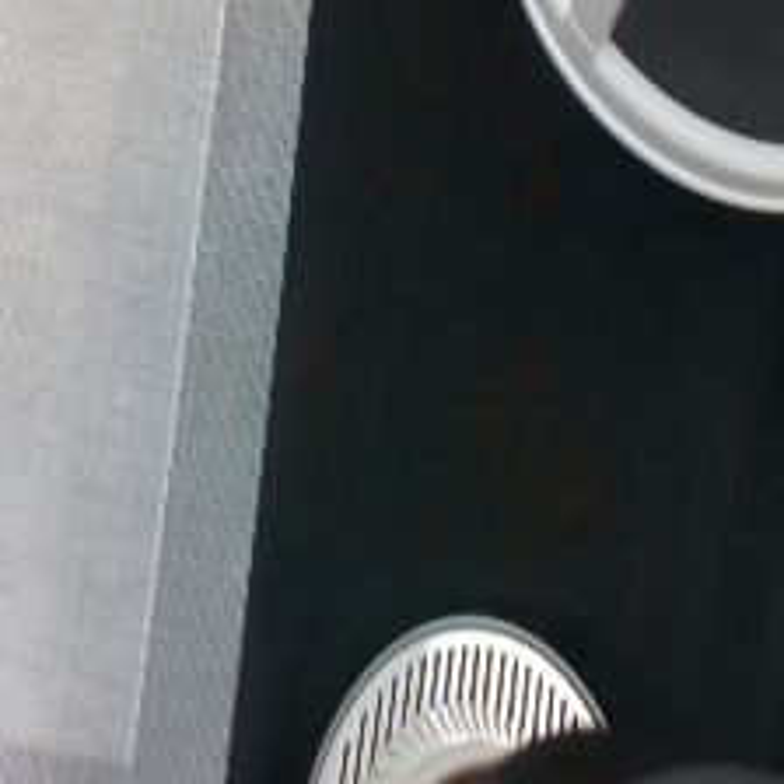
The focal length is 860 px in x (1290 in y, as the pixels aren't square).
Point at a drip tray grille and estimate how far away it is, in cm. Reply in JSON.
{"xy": [467, 701], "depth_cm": 37.3}
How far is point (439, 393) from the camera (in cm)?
41.4
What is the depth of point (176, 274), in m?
0.411
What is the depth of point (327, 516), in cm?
40.3
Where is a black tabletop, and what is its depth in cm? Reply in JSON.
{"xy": [439, 351], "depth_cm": 41.6}
